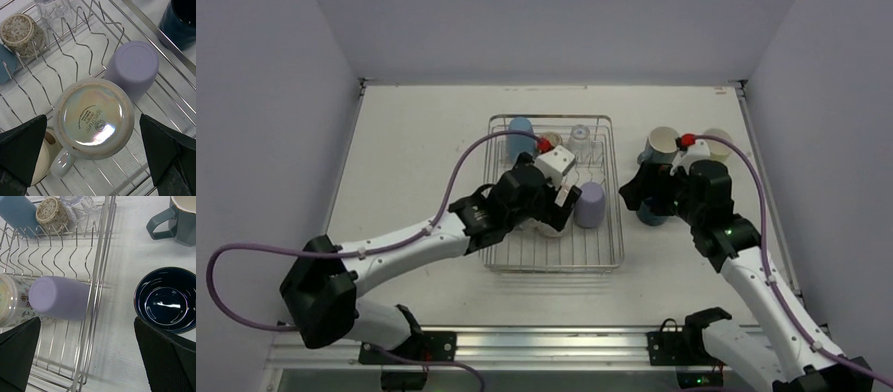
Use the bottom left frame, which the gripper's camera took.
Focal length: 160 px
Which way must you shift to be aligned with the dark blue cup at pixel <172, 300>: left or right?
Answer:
Right.
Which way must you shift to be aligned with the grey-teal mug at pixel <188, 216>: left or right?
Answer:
Right.
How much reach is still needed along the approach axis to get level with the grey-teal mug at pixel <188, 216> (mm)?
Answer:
122 millimetres.
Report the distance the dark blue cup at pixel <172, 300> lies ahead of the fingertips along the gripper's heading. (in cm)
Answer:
8.9 centimetres.
